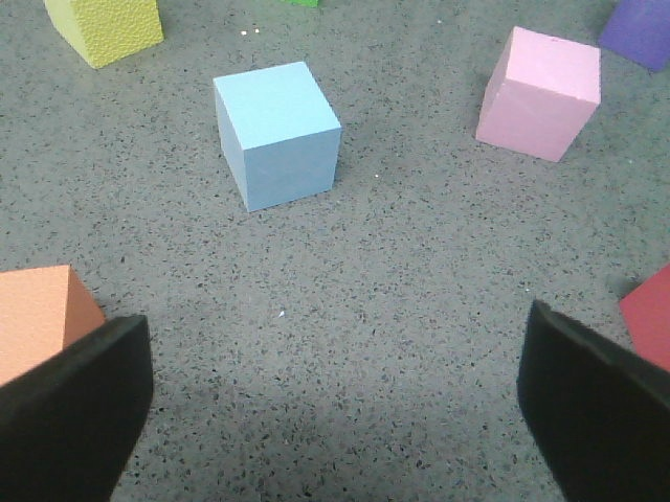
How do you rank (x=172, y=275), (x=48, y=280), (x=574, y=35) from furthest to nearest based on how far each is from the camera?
(x=574, y=35)
(x=172, y=275)
(x=48, y=280)

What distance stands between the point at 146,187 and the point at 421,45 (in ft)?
0.85

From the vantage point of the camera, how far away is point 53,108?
0.36 metres

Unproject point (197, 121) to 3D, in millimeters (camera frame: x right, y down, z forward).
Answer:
(-99, -76, 369)

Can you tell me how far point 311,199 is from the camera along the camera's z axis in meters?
0.34

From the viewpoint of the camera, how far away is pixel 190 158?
1.150 feet

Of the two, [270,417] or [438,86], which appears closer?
[270,417]

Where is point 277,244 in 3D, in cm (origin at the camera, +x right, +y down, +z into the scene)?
(-3.6, 1.0, 32.0)

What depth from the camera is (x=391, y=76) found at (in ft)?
1.37

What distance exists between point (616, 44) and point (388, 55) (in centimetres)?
20.5

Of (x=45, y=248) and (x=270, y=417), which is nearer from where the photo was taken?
(x=270, y=417)

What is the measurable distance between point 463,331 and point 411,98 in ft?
0.64

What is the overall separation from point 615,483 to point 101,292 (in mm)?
277

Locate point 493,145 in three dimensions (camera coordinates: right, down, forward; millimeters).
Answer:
(118, -61, 385)

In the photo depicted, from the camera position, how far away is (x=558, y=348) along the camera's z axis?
0.285ft

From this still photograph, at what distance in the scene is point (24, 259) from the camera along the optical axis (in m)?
0.30

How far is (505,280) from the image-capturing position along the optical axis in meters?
0.32

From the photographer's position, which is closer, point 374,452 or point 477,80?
point 374,452

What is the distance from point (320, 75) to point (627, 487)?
0.38 m

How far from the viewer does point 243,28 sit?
17.02 inches

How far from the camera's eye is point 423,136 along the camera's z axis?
0.38 m

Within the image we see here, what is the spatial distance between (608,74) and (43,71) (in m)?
0.46

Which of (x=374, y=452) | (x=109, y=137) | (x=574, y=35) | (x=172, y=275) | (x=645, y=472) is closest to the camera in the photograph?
(x=645, y=472)
